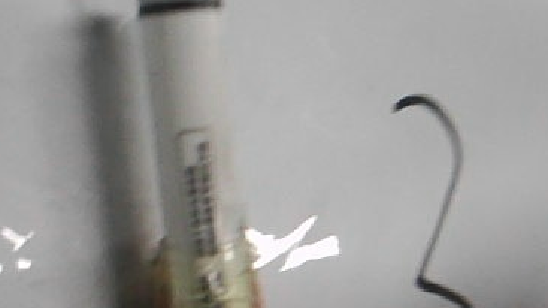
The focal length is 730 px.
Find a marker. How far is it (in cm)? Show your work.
Pixel: (196, 210)
Opposite edges: (171, 281), (256, 271)
Span in pixels = √((256 - 171)² + (281 - 271)²) = 86 px
Physical span ≈ 1.8 cm
Depth = focal length · physical span / span in pixels = 730 · 1.8 / 86 = 15.3 cm
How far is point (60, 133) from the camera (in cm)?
14.4
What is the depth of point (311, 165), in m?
0.186
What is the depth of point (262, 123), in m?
0.175
